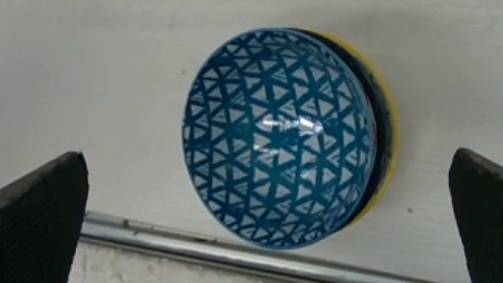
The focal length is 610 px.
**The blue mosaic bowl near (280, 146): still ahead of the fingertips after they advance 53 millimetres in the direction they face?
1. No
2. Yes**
2

